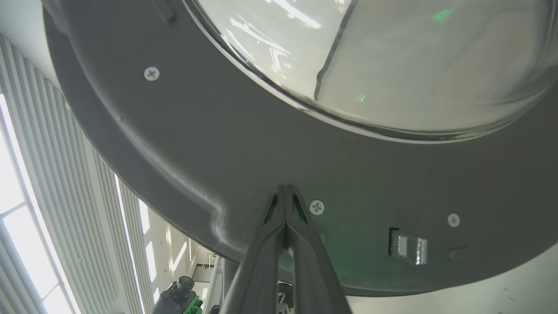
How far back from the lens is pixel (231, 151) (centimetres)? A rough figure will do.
12 cm.
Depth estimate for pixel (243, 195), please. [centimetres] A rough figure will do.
12 cm.
